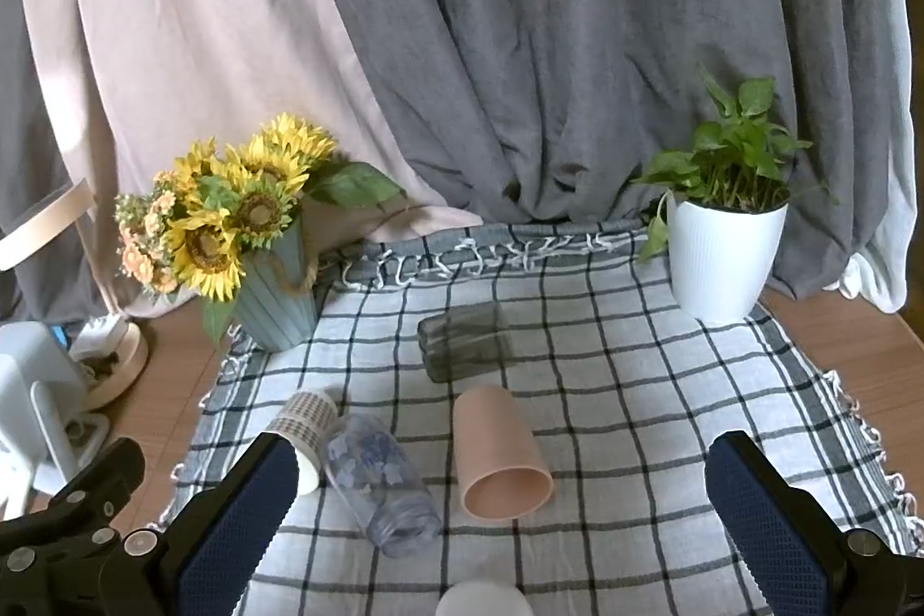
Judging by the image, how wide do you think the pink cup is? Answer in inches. 2.6 inches
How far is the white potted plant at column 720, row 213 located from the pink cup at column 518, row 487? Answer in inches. 12.7 inches
